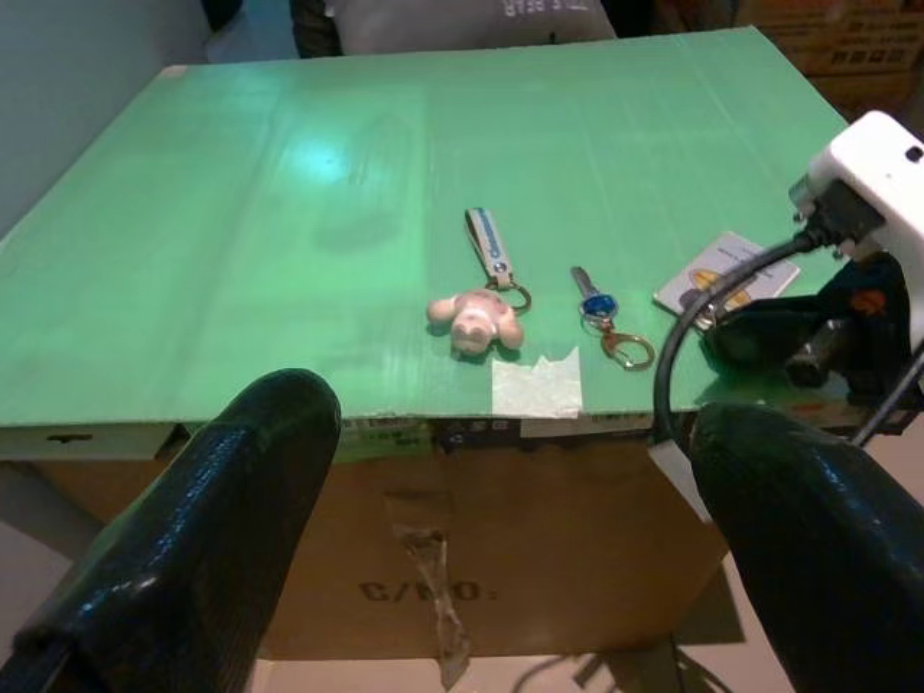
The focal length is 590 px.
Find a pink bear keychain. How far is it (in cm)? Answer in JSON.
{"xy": [480, 314], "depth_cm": 30.3}
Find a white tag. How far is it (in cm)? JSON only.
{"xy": [482, 230], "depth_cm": 37.5}
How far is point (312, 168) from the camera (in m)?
0.453
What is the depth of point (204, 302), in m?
0.354
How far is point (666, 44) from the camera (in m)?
0.578
